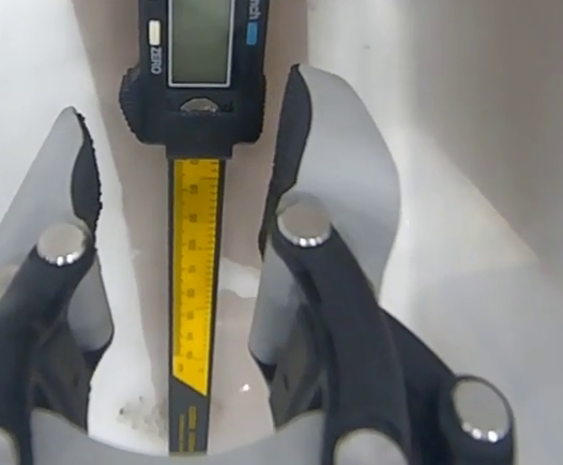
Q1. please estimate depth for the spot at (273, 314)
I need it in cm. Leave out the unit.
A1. 9.2

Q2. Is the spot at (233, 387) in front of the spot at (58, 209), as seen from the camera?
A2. no

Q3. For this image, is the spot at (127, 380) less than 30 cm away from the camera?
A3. yes

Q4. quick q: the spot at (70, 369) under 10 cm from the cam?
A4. yes

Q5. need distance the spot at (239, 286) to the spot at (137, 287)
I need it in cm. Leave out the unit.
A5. 3.5

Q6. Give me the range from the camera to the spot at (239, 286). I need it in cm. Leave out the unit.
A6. 18.2

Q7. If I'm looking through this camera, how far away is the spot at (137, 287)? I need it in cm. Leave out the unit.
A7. 17.6

